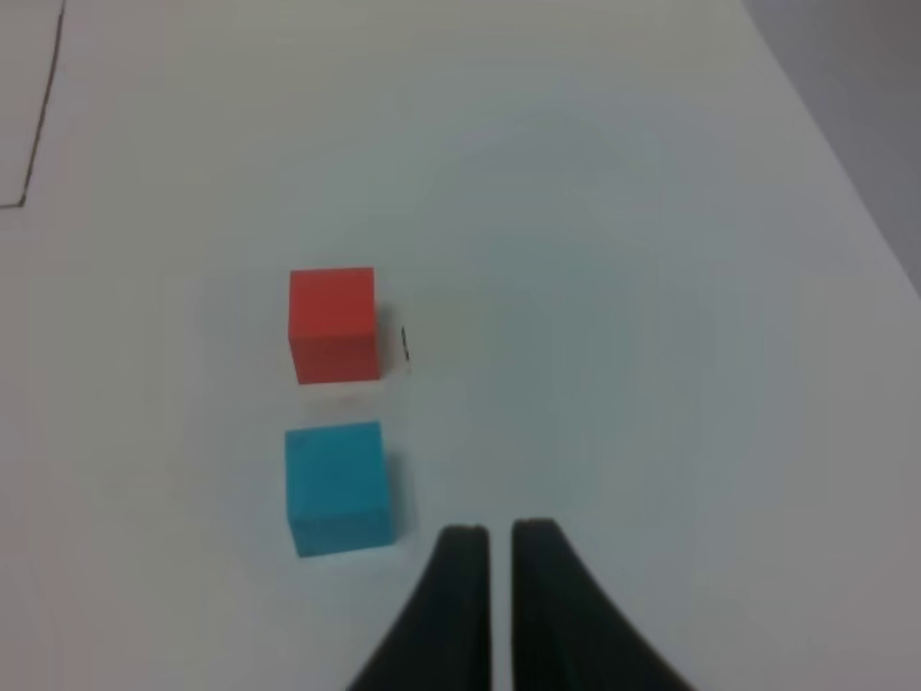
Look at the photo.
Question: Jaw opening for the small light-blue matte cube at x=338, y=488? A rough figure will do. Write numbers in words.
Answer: Four centimetres.

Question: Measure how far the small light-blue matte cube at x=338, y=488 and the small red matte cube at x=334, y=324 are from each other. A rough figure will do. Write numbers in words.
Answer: Eight centimetres.

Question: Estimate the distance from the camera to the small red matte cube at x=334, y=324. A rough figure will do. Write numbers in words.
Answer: Thirty-nine centimetres.

